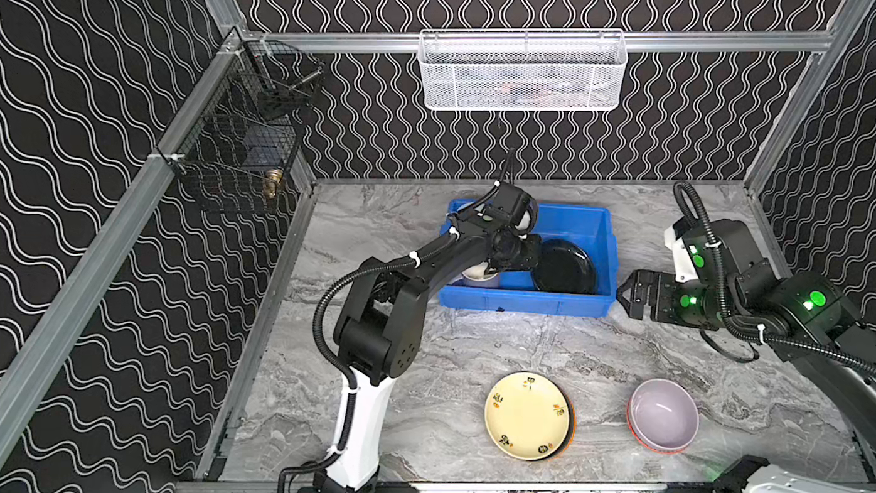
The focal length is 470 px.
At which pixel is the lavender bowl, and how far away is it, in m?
(662, 415), 0.831 m
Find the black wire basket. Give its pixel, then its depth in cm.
(239, 152), 95.0 cm
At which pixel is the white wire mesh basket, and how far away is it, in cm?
(579, 76), 96.3 cm
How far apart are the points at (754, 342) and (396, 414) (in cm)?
63.2
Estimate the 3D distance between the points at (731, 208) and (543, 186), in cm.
47.3
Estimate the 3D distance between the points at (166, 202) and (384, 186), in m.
0.523
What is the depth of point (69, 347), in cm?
54.6
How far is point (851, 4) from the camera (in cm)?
88.1
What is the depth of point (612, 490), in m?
0.784
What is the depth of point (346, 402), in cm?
60.1
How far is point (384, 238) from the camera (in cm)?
111.4
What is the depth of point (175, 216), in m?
0.780
